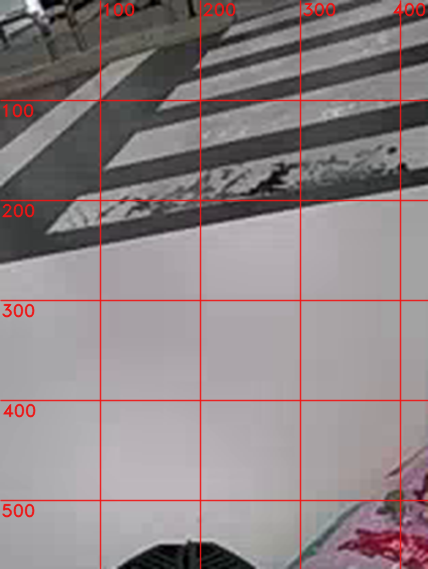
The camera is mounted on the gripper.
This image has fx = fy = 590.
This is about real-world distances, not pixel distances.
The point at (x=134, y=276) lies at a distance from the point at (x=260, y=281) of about twelve centimetres.
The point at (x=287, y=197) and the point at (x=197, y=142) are one hundred seven centimetres apart.
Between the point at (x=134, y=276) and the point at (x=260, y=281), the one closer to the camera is the point at (x=260, y=281).
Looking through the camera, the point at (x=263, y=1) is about six hundred thirty-two centimetres away.
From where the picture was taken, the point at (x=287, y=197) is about two hundred thirty-nine centimetres away.
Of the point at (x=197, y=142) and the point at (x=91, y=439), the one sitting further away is the point at (x=197, y=142).
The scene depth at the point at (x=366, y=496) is twenty-six centimetres.
